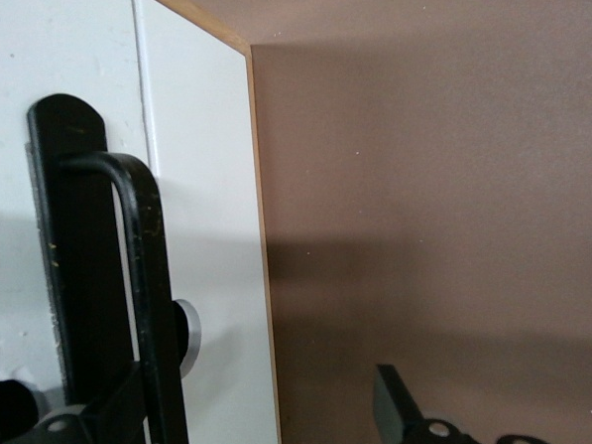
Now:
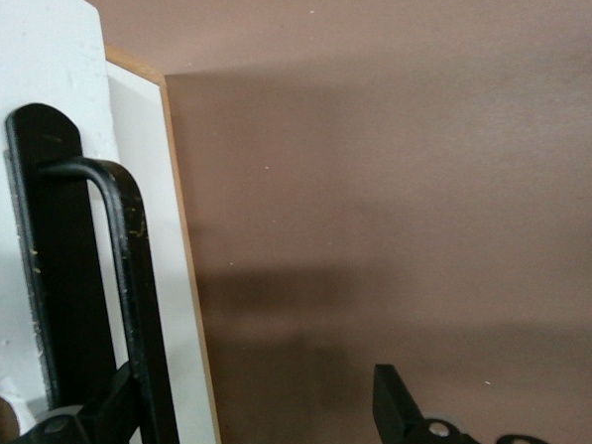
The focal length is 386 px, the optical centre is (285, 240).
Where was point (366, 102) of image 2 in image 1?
[481, 85]
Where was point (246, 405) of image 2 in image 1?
[310, 400]
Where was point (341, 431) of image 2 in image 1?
hidden
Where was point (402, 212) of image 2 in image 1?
[510, 213]
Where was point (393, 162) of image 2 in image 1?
[506, 155]
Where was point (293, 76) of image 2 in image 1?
[396, 51]
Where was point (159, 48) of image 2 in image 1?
[246, 14]
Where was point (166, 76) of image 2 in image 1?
[251, 46]
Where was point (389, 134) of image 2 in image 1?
[505, 123]
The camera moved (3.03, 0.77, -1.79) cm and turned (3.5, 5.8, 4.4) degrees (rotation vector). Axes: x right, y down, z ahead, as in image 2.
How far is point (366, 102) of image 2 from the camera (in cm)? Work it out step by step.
In image 1: (481, 85)
Lens distortion: small
Without the rotation = (481, 85) rotated by (-3.5, -5.8, -4.4) degrees = (420, 106)
Parallax in x = 420 − 366 = 54 px
Pixels from centre = 420 − 285 = 135 px
Depth = (focal length × move right − pixels from centre × move ahead) ÷ parallax = (386 × 3.03 − 135 × (-1.79)) ÷ 54 = (1169.58 − (-241.65)) ÷ 54 = 1411.23 ÷ 54 = 26.1 cm
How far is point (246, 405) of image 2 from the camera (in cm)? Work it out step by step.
In image 1: (310, 400)
Lens distortion: small
Without the rotation = (310, 400) rotated by (-3.5, -5.8, -4.4) degrees = (284, 427)
Parallax in x = 284 − 246 = 38 px
Pixels from centre = 284 − 285 = -1 px
Depth = (focal length × move right − pixels from centre × move ahead) ÷ parallax = (386 × 3.03 − (-1) × (-1.79)) ÷ 38 = (1169.58 − 1.79) ÷ 38 = 1167.79 ÷ 38 = 30.7 cm
